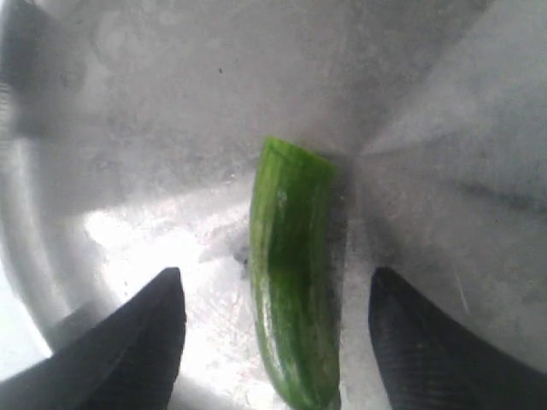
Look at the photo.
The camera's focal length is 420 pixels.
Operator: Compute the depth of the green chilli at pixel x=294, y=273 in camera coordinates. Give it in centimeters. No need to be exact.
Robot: Estimated at 12 cm.
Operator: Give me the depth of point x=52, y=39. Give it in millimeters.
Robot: It's about 152 mm away.
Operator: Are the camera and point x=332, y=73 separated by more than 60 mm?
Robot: yep
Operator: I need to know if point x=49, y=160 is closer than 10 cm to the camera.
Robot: nope
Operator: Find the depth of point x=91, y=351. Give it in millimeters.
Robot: It's 76 mm away.
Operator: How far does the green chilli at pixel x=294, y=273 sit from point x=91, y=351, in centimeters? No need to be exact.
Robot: Looks like 6 cm.
